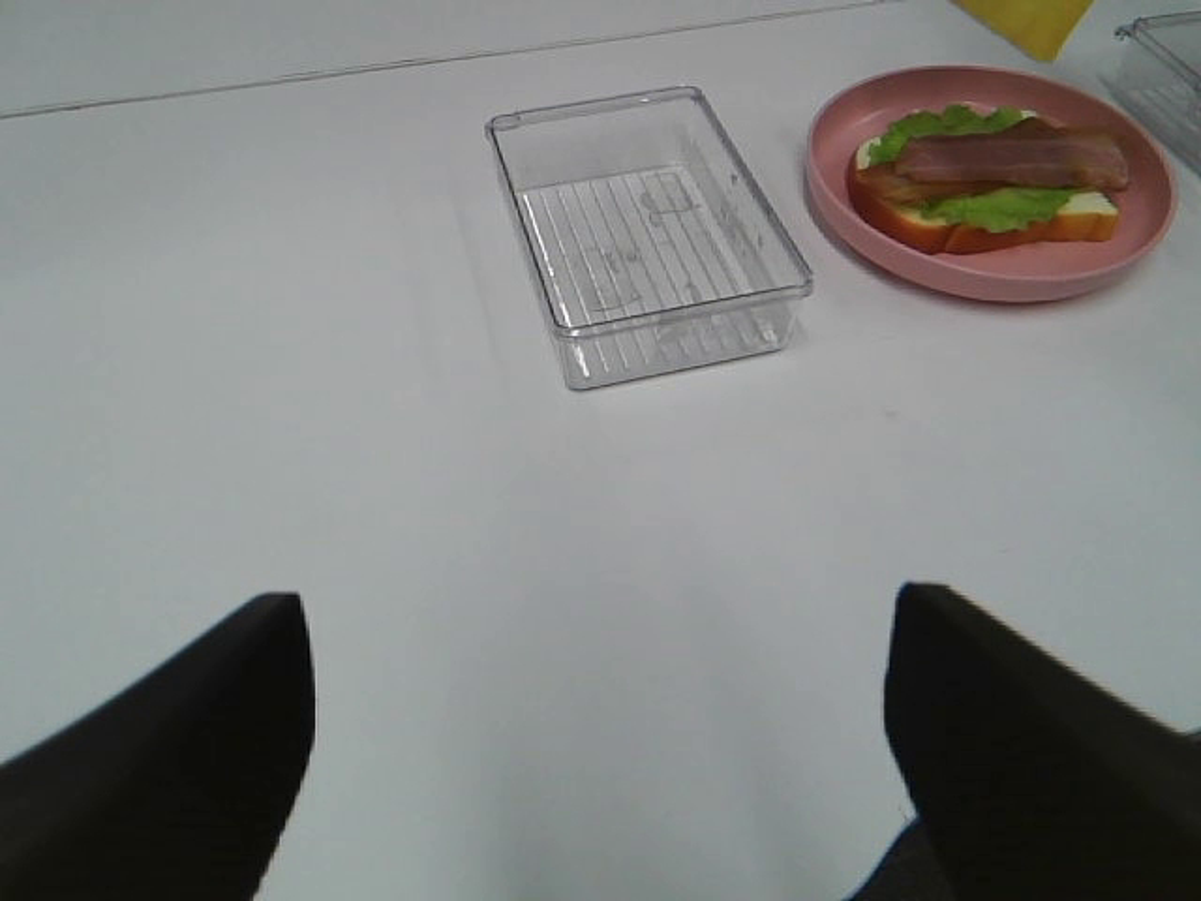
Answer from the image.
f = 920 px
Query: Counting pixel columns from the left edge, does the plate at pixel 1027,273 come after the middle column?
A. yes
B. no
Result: A
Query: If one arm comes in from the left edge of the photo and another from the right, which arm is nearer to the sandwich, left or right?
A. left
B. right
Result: B
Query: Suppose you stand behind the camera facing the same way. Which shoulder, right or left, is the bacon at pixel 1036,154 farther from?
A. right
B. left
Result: B
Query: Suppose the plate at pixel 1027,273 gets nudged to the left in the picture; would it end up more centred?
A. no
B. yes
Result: B
